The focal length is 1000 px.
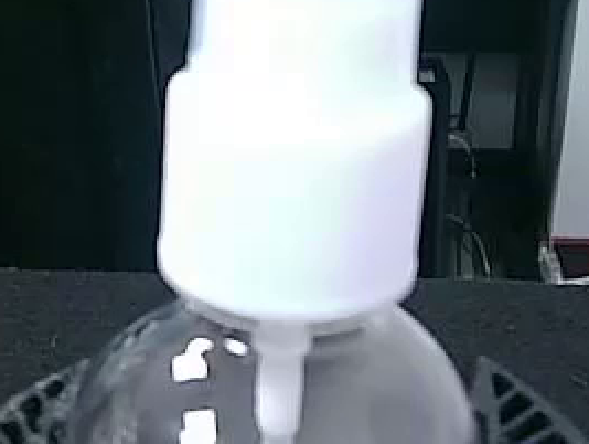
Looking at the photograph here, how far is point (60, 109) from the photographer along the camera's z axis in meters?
0.452

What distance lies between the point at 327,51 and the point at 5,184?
1.324ft

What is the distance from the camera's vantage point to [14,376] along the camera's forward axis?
249 millimetres

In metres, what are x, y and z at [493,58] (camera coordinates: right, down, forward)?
(0.308, -0.255, 1.594)

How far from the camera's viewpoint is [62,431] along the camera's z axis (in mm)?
111

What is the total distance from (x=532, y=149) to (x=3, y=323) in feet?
4.774

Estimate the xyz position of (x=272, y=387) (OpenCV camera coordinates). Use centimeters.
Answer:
(-0.2, 1.7, 10.2)

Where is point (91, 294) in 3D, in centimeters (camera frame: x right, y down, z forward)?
(-5.7, 2.1, 28.1)

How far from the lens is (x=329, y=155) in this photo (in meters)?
0.095

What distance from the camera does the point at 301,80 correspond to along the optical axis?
0.307ft

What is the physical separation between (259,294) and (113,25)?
355 mm

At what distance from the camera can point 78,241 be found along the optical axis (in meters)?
0.491

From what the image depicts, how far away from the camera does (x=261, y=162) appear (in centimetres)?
9.5

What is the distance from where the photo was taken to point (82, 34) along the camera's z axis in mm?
433

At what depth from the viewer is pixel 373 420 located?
0.346ft
